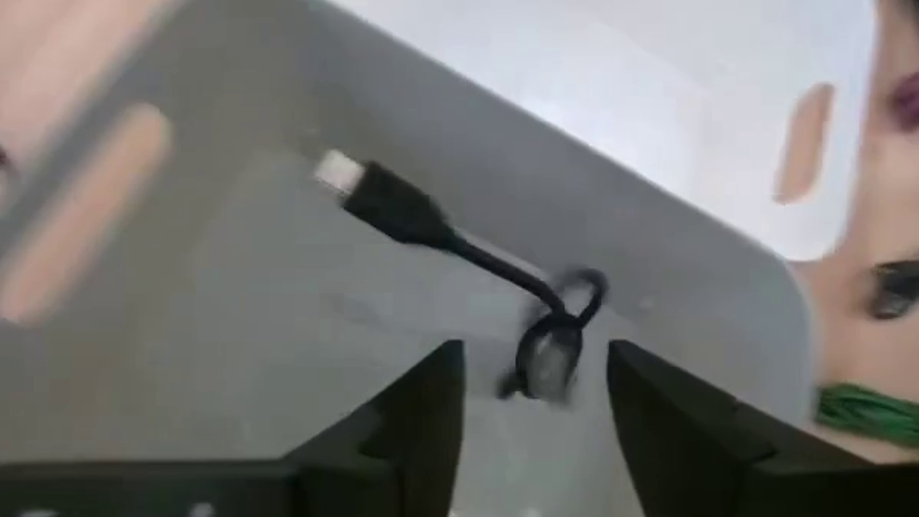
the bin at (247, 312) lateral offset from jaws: Left by 3.8 in
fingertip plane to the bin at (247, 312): 2.4 in
